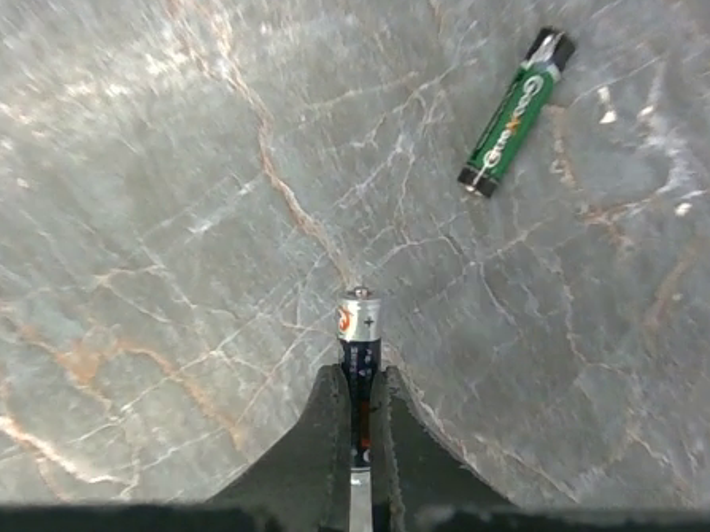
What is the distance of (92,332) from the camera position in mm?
182

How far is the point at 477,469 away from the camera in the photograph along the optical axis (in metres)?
0.19

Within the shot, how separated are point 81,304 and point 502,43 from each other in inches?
4.98

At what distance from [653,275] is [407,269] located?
0.07 m

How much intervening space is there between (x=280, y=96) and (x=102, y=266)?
0.208 ft

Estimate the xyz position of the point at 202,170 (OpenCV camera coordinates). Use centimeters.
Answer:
(-3.8, -2.4, 17.6)

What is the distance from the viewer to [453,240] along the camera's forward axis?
0.587ft

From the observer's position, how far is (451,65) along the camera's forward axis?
17.4 centimetres

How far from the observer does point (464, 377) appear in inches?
7.24

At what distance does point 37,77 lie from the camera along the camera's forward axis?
173 mm

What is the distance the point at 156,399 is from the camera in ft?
0.60

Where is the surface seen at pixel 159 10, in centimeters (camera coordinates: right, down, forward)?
(-4.7, -6.2, 17.2)

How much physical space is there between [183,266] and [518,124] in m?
0.09

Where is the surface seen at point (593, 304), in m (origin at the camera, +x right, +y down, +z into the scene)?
(0.064, 0.010, 0.182)

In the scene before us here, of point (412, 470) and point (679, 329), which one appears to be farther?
point (679, 329)

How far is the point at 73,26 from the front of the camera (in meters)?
0.17

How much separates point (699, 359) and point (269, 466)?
141mm

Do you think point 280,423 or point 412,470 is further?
point 280,423

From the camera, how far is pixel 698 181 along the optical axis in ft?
0.58

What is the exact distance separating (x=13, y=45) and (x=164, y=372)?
8.9 cm

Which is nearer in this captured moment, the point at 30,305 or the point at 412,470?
the point at 412,470
